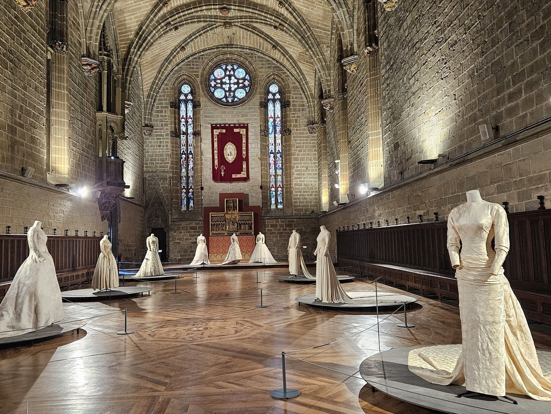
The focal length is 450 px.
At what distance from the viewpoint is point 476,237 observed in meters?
3.47

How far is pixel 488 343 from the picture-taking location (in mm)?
3289

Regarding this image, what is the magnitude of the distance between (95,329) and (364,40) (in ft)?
44.1

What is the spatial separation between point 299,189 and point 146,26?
40.7 ft

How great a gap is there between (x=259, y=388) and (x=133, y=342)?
2534mm

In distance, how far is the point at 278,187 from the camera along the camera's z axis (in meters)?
28.0

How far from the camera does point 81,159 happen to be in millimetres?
16422

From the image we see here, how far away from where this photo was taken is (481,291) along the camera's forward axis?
339cm

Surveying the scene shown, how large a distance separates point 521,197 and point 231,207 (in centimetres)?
2026

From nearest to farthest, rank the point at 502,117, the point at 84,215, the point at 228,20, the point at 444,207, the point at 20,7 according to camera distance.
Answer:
the point at 502,117 < the point at 444,207 < the point at 20,7 < the point at 84,215 < the point at 228,20

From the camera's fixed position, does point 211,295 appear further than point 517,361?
Yes

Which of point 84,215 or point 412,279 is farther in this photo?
point 84,215

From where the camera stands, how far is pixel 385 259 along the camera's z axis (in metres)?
13.4

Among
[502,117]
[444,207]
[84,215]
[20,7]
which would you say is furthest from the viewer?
[84,215]

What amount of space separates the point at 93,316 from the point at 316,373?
4.98 m

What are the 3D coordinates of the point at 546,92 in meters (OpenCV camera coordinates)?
(3.87, -1.63, 6.42)

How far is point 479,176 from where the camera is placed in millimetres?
8383

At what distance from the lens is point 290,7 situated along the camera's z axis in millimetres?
21517

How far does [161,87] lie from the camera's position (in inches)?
1064

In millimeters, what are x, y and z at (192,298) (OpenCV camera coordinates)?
(-1878, 2059, 10160)

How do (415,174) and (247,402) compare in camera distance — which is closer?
(247,402)

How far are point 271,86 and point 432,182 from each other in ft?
63.1

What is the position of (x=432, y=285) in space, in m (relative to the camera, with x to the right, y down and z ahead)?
(3.26, 1.64, 9.34)
